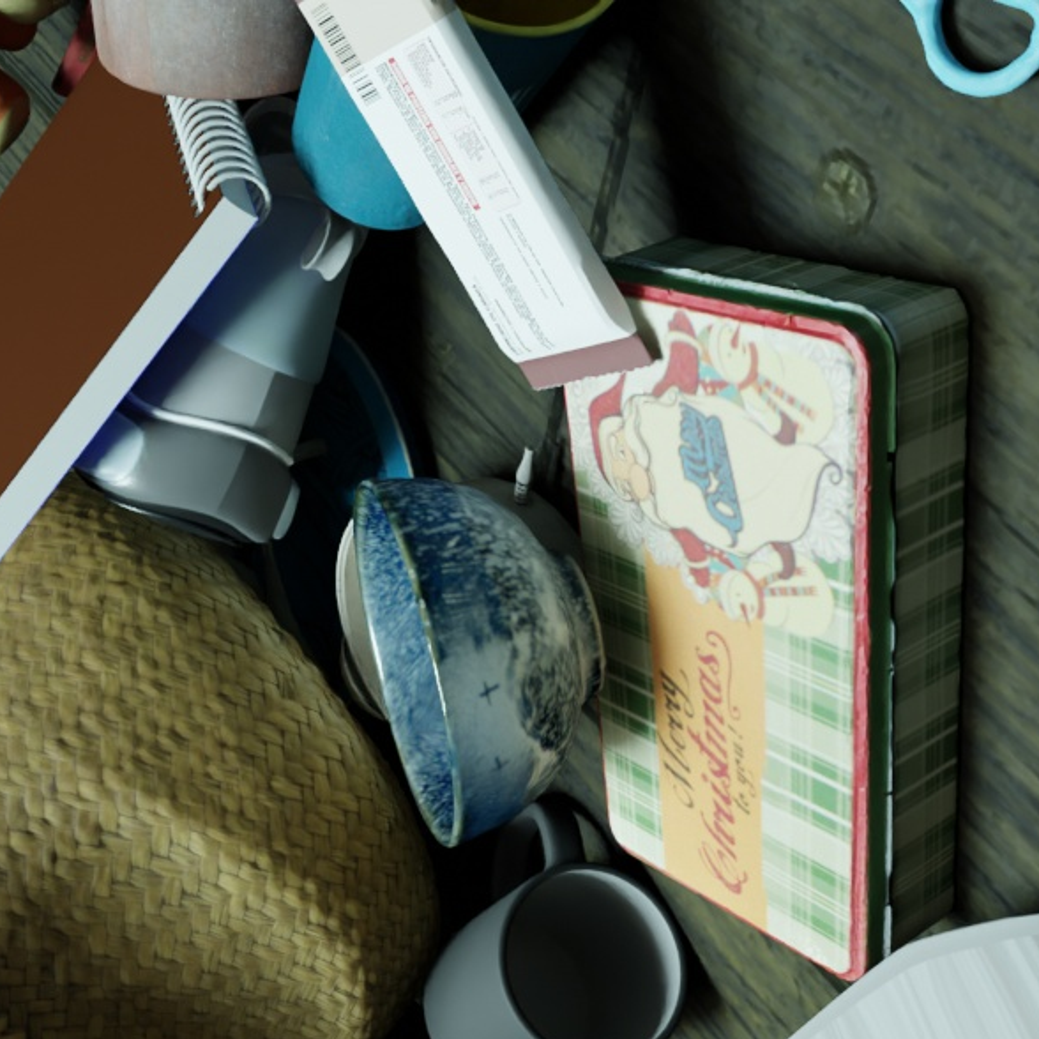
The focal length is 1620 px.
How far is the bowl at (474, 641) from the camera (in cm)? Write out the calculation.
Opposite edges: (365, 481), (509, 820)
Actual span ≈ 11.4 cm
Apparent span = √((509 - 365)² + (820 - 481)²) = 368 px
Distance = focal length · actual span / apparent span = 1620 · 11.4 / 368 = 50.2 cm
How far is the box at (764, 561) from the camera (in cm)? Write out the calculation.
Opposite edges: (769, 252), (750, 926)
Actual span ≈ 19.7 cm
Apparent span = √((769 - 750)² + (926 - 252)²) = 674 px
Distance = focal length · actual span / apparent span = 1620 · 19.7 / 674 = 47.4 cm
